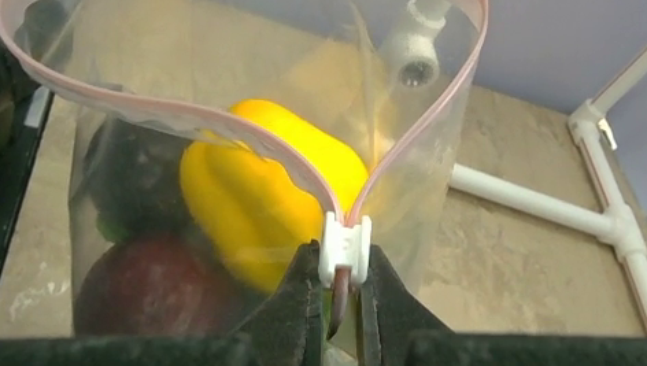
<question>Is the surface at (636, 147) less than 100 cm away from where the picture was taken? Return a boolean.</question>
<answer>True</answer>
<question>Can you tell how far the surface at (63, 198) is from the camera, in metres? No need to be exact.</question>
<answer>0.44 m</answer>
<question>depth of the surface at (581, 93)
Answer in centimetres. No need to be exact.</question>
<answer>82 cm</answer>
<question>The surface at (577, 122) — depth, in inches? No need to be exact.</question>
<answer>31 in</answer>
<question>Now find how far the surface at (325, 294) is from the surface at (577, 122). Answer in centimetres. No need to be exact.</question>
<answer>78 cm</answer>
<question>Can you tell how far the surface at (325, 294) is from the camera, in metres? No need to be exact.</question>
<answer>0.10 m</answer>
